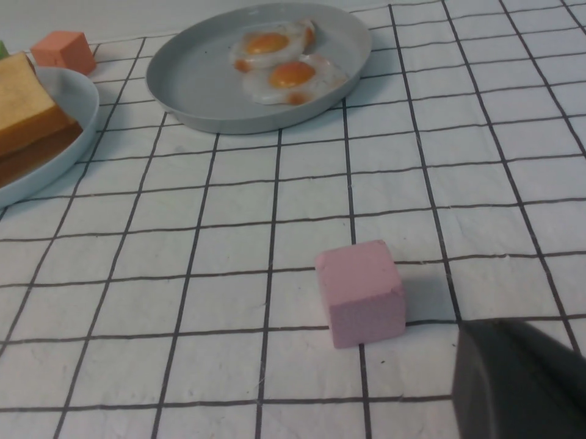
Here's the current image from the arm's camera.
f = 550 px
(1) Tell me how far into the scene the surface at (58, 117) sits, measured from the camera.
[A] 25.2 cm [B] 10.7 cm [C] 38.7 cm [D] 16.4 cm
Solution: [C]
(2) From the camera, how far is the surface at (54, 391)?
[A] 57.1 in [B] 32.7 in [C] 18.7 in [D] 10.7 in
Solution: [D]
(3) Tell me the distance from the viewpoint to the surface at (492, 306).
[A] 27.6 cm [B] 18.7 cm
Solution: [A]
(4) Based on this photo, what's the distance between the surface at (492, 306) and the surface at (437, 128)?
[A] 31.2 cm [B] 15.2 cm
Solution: [B]
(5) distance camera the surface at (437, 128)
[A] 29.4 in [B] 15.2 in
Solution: [B]
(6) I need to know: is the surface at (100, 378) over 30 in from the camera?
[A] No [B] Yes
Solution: [A]
